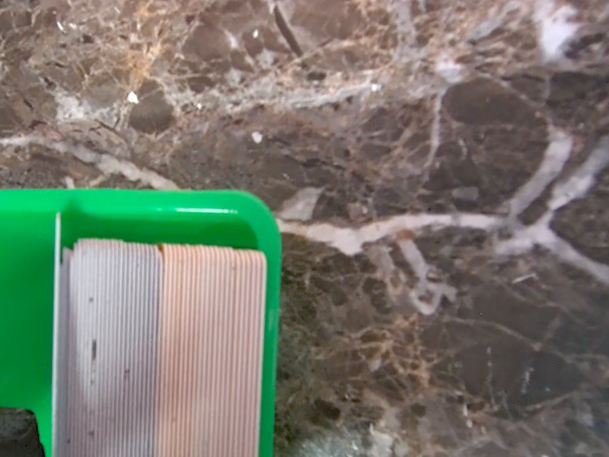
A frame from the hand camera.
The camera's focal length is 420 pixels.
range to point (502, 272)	122 millimeters
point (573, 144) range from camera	122 millimeters
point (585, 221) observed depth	120 millimeters
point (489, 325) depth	121 millimeters
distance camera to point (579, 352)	119 millimeters
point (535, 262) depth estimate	121 millimeters
